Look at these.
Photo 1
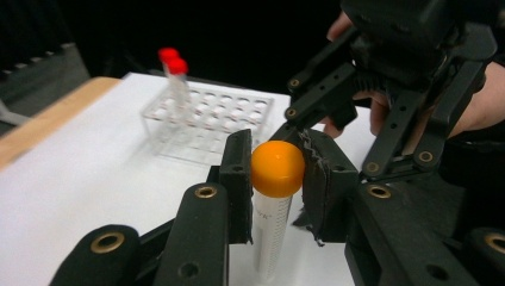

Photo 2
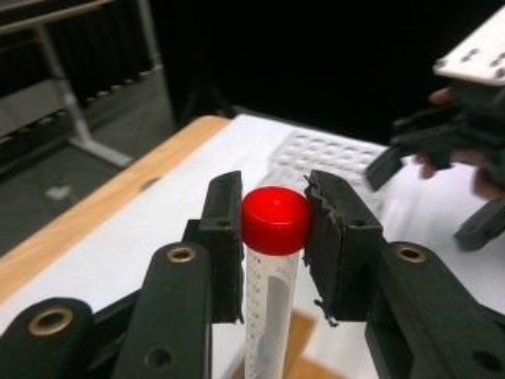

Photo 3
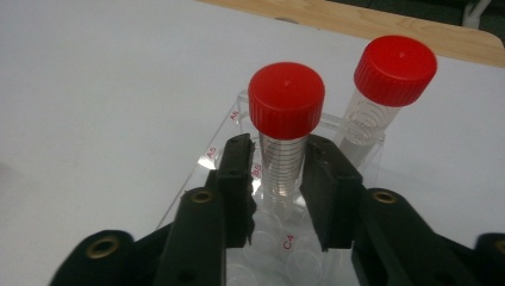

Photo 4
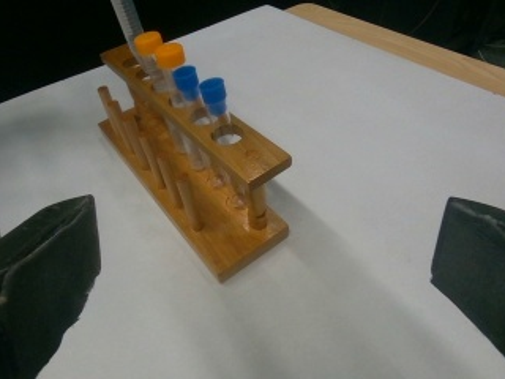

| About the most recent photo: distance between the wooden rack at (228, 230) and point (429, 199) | 17.2 centimeters |
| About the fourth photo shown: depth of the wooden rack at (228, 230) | 26.6 centimeters |
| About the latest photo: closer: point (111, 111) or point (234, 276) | point (234, 276) |
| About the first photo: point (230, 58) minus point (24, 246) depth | 80.4 centimeters |
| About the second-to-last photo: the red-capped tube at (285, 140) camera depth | 6.7 centimeters |
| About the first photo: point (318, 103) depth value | 16.3 centimeters |
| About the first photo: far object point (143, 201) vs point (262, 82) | point (262, 82) |
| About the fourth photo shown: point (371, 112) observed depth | 38.2 centimeters |
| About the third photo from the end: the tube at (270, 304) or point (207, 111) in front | the tube at (270, 304) |
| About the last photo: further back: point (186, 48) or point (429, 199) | point (186, 48) |
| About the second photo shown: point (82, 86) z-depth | 221.4 centimeters |
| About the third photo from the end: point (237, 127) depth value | 67.6 centimeters |
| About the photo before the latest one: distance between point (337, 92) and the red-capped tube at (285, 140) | 19.2 centimeters |
